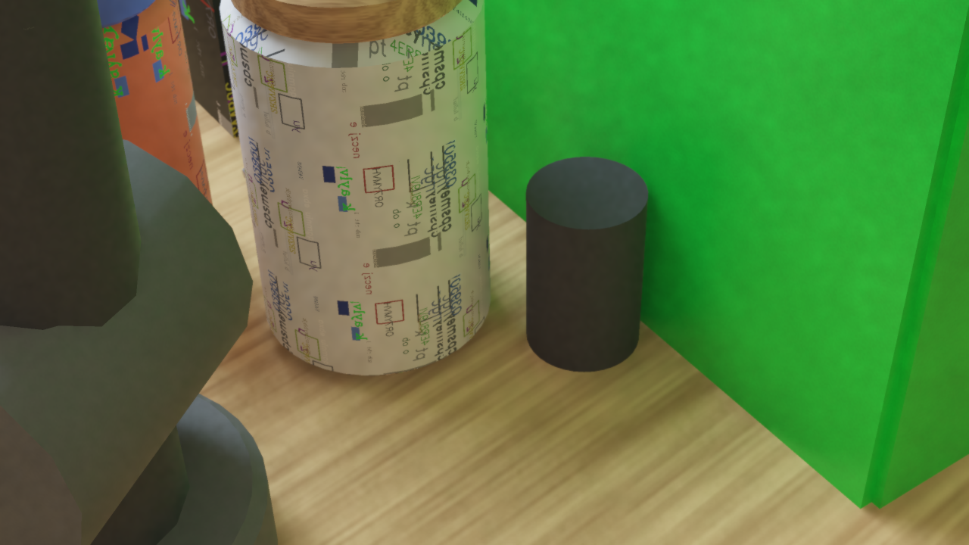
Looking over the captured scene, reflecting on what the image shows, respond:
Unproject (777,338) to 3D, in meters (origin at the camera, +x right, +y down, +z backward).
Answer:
(0.093, 0.021, -0.468)

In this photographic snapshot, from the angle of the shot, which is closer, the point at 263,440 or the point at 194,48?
the point at 263,440

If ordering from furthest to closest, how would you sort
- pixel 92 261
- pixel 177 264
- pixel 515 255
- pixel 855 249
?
pixel 515 255
pixel 855 249
pixel 177 264
pixel 92 261

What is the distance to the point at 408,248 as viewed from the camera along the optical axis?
1.561ft

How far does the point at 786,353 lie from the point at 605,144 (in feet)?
0.323

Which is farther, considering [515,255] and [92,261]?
[515,255]

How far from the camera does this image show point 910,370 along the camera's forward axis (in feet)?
1.400

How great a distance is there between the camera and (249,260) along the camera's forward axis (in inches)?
22.31

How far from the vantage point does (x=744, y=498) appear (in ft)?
1.540

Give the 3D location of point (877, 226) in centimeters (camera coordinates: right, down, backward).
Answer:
(10.9, -1.3, -40.7)

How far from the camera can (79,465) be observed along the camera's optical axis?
34.6 centimetres

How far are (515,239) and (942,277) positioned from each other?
0.202 m

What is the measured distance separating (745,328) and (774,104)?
0.087 metres

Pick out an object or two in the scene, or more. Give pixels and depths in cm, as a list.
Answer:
- cylinder (584, 262): 48.4 cm

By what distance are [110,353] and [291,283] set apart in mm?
137

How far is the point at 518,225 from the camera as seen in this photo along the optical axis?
0.580 metres

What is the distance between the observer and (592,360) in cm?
51.2

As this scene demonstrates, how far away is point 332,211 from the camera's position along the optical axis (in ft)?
1.520
